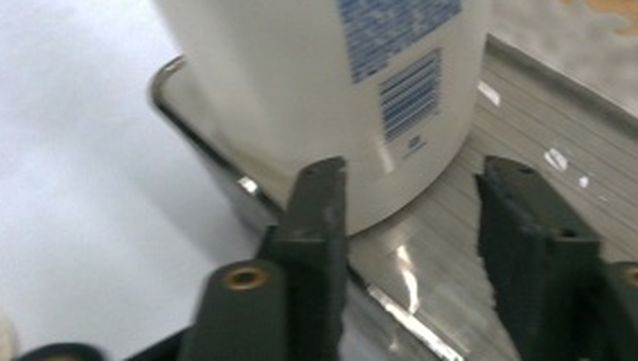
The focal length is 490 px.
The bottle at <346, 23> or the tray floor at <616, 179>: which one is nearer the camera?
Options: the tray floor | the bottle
the bottle
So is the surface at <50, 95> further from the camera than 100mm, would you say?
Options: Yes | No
Yes
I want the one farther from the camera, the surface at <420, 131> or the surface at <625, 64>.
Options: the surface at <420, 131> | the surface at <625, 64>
the surface at <625, 64>
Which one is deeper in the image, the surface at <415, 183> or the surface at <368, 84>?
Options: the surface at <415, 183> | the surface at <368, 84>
the surface at <415, 183>
